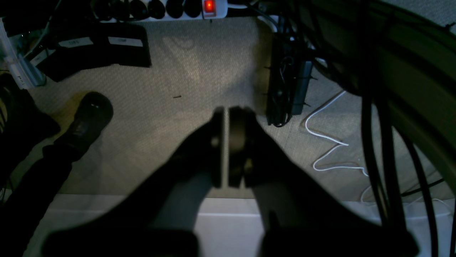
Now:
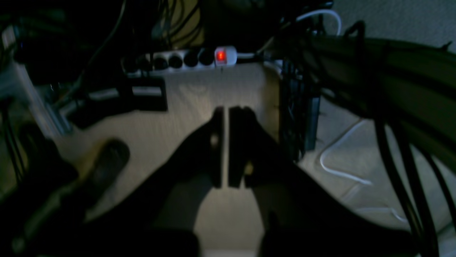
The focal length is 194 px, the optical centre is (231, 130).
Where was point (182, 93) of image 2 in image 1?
[167, 47]
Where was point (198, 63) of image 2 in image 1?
[184, 13]
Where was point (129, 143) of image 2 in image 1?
[110, 97]
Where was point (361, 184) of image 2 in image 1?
[339, 146]
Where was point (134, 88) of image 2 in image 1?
[110, 39]
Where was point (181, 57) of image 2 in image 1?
[163, 3]
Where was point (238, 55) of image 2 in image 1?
[229, 6]
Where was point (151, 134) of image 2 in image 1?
[135, 90]
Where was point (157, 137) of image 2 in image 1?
[142, 93]
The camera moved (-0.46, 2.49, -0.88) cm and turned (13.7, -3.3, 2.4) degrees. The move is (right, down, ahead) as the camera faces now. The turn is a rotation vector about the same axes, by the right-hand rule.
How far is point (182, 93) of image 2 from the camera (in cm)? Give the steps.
Same point in image 1: (167, 47)
Lens distortion: small
Corrected for the turn = (167, 47) rotated by (-13.7, 3.3, -2.4) degrees = (181, 101)
Disparity in y = 101 - 93 = 8 px, too small to triangulate
Depth by eye ≈ 63.1 cm
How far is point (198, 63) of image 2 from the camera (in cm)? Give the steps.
Same point in image 1: (184, 13)
Lens distortion: small
Corrected for the turn = (184, 13) rotated by (-13.7, 3.3, -2.4) degrees = (196, 72)
Disparity in y = 72 - 63 = 9 px, too small to triangulate
Depth by eye ≈ 49.2 cm
